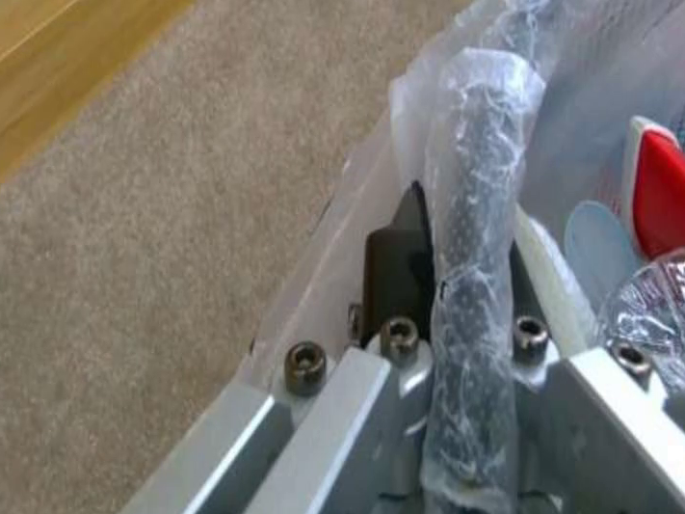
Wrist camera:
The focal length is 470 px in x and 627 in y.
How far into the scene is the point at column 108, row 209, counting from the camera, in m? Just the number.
0.481
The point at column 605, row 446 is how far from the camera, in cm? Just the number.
7.3
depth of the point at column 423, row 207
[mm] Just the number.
115
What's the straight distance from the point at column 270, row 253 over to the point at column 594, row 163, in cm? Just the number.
34.0
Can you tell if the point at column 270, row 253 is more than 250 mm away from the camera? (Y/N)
Y.
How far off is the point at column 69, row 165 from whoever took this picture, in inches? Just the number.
19.6
